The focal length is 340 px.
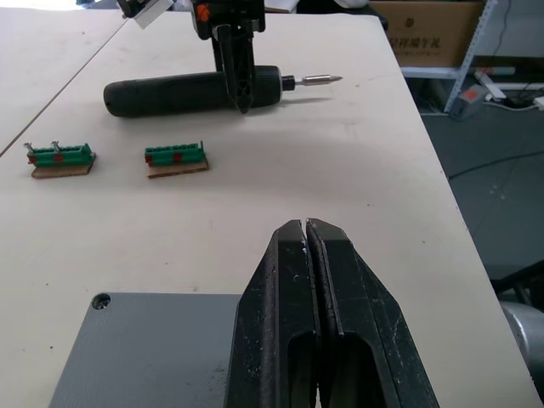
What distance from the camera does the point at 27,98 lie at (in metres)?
0.364

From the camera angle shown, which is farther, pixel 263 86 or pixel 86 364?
pixel 263 86

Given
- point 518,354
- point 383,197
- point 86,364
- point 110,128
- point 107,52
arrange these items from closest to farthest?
point 86,364 → point 518,354 → point 383,197 → point 110,128 → point 107,52

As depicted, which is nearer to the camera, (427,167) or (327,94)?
(427,167)

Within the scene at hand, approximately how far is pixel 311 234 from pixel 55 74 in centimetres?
45.2

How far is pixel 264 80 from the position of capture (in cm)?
33.2

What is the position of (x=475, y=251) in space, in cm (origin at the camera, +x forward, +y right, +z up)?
(23.1, 14.0, -3.4)

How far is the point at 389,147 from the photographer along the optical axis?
0.312m

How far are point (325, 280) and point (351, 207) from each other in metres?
0.196

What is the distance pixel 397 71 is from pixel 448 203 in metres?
0.226

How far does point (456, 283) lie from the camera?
21.3 cm

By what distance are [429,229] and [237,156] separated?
0.544 feet

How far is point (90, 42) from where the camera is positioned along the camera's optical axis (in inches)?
18.41

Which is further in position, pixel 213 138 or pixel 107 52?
pixel 107 52

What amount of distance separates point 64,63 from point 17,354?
1.238 ft

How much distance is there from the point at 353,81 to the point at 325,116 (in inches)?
3.47

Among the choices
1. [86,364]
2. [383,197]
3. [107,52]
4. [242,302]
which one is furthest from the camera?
[107,52]

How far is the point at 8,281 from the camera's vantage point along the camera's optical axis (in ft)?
0.690

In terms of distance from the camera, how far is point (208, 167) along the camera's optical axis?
287mm

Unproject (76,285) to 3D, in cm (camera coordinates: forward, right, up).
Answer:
(20.9, -12.4, -5.2)

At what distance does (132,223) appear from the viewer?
244mm

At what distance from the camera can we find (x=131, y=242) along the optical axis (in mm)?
232

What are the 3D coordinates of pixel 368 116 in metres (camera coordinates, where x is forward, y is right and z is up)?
(0.347, 0.098, 0.090)
